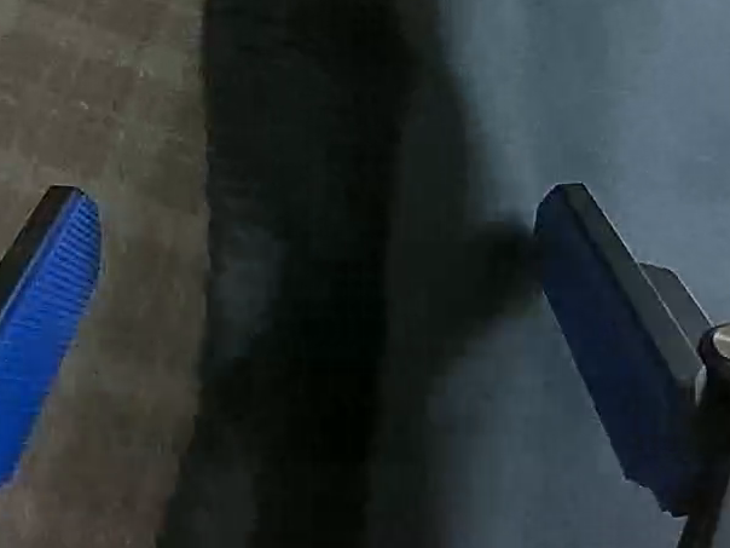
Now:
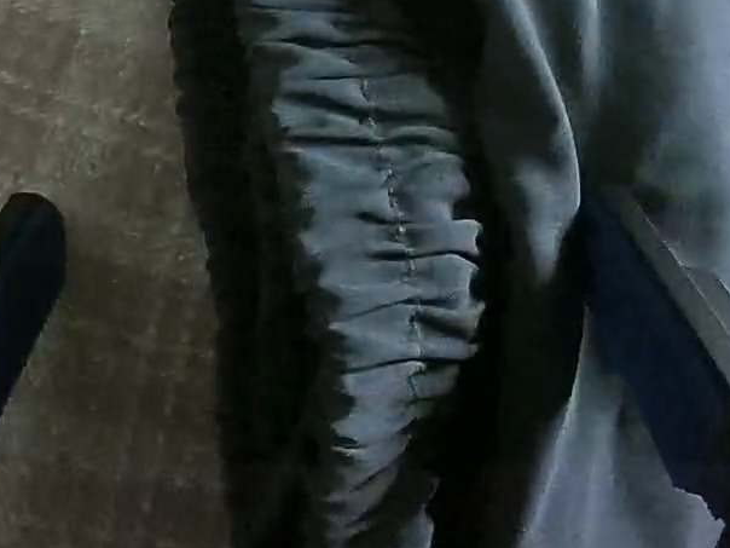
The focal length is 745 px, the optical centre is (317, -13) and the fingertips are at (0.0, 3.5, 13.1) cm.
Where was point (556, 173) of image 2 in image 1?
[488, 190]
